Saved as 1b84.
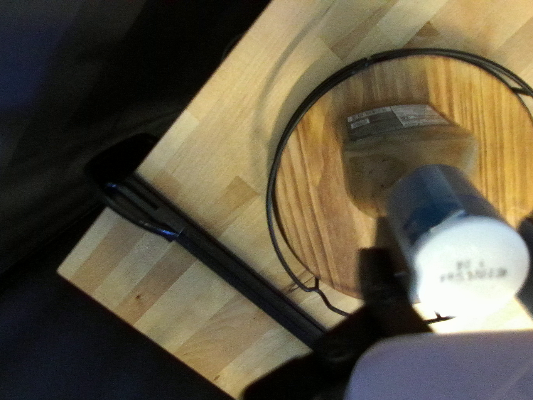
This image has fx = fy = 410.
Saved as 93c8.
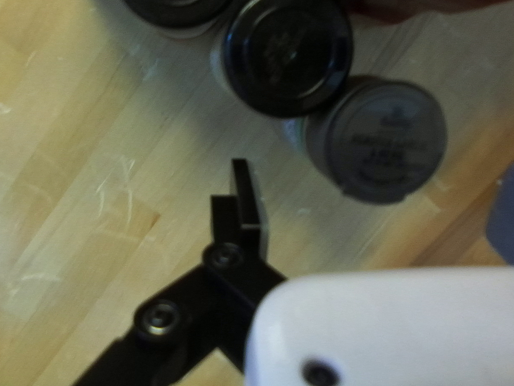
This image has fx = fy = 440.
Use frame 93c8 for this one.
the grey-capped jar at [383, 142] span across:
4.3 centimeters
